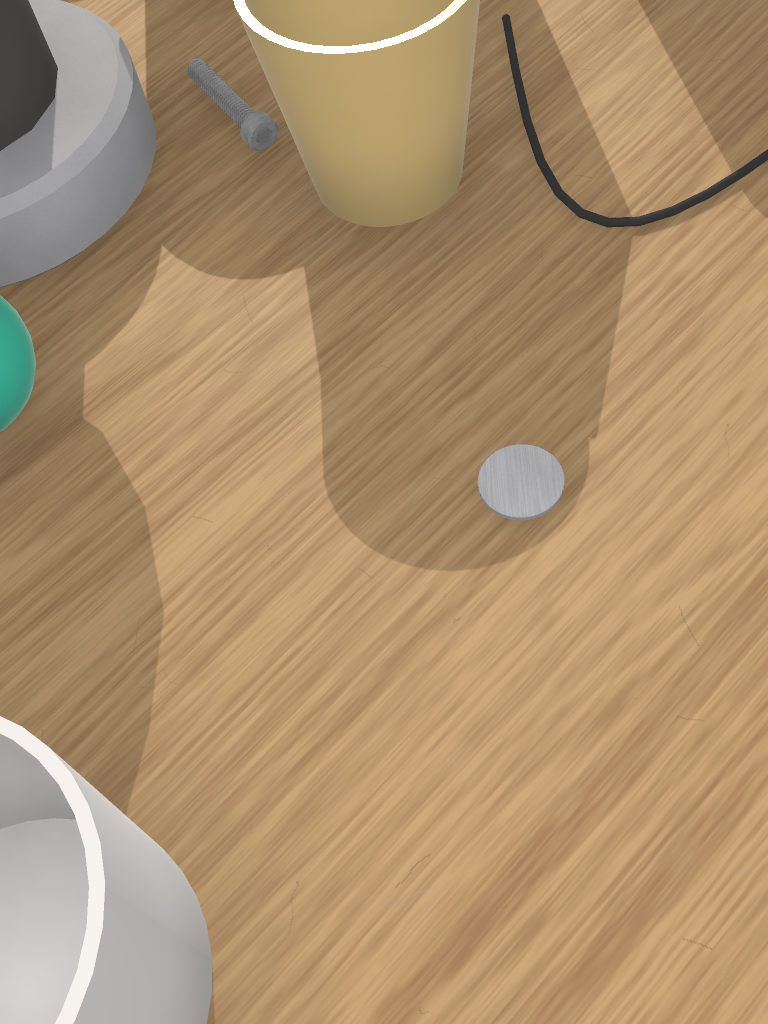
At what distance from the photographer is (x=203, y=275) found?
385 mm

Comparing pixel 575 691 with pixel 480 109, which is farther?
pixel 480 109

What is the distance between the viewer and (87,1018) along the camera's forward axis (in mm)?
200

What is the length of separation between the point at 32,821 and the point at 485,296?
0.671 feet

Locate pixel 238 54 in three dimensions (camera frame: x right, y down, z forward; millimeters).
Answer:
(-56, -176, 441)

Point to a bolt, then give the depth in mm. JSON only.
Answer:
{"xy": [234, 106], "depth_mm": 412}

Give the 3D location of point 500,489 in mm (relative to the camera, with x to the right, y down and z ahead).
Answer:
(33, -6, 326)

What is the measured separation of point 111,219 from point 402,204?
10.1 centimetres

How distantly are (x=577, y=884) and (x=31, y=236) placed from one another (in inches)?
10.32

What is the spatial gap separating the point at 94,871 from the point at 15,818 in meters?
0.090

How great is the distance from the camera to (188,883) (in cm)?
28.0

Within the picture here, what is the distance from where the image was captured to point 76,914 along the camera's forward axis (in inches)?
10.93

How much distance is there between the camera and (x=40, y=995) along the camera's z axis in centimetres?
26.9

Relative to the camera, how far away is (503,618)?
1.010 feet

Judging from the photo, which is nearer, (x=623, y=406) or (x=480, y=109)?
(x=623, y=406)

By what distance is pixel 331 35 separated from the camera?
380mm

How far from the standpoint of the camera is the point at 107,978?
0.674ft
